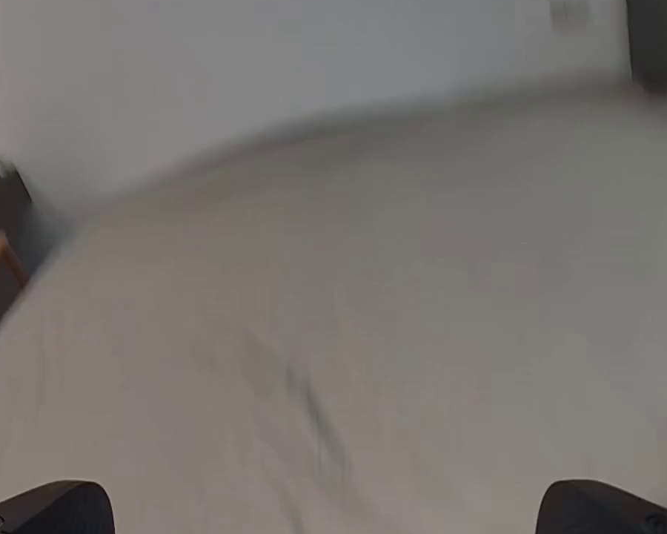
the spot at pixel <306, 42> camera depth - 1.161 m.
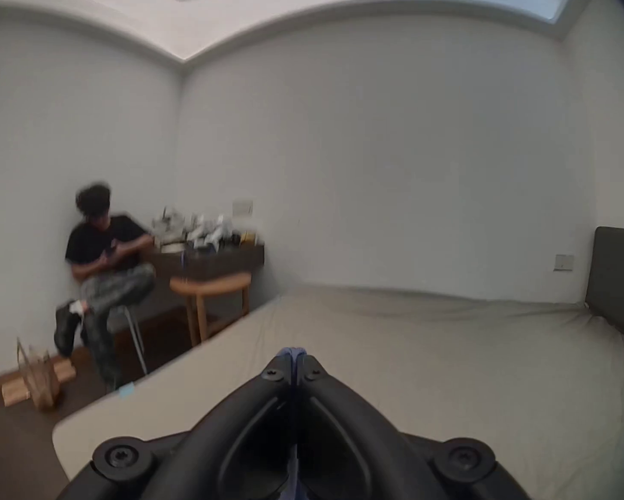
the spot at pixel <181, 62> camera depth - 1.554 m.
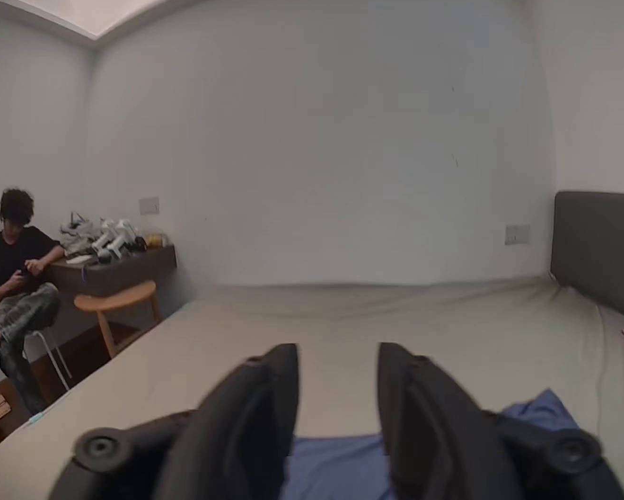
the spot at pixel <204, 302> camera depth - 1.291 m.
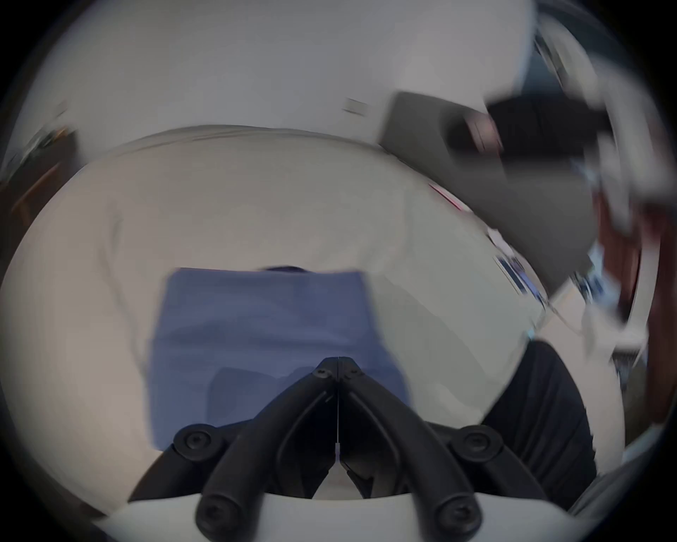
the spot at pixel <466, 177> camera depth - 0.815 m.
